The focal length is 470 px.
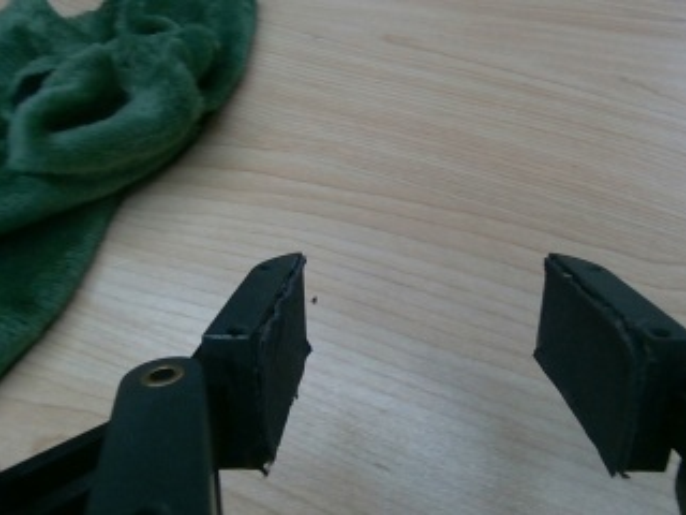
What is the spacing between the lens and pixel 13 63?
0.228 m

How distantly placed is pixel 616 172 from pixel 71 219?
20.6cm

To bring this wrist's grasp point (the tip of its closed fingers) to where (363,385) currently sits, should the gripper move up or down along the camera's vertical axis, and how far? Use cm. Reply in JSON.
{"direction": "down", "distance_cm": 3.1}

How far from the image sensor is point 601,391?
75 mm

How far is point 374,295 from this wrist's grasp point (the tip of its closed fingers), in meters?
0.045

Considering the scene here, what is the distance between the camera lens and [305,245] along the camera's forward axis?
0.557 ft

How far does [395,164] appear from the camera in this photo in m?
0.187

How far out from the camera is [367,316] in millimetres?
151

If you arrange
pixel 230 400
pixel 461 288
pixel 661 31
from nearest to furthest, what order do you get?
pixel 230 400 < pixel 461 288 < pixel 661 31

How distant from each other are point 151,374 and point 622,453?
0.238 ft

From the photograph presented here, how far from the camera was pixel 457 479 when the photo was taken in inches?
4.74

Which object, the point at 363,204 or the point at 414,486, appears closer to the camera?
the point at 414,486

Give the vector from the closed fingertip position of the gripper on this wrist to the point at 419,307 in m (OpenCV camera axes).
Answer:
(0.006, 0.010, 0.038)

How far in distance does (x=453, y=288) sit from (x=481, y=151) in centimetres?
6.6

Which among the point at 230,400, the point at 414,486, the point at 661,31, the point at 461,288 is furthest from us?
the point at 661,31

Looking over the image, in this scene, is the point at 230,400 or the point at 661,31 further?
the point at 661,31

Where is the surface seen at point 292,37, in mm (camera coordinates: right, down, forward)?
(-26, -116, 247)

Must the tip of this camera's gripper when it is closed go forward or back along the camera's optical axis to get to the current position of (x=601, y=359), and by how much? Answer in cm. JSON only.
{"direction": "back", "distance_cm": 3.7}

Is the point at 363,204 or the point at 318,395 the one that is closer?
the point at 318,395

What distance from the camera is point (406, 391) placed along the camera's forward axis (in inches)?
5.32

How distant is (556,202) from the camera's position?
0.166m

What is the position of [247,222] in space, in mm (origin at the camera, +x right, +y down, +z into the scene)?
(-36, -13, 180)

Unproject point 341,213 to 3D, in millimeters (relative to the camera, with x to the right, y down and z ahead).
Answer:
(0, -17, 176)

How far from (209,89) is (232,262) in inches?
3.55

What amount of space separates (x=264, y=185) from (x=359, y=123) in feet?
0.165

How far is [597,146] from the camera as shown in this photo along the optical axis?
0.586 feet

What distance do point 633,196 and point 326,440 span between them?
0.138m
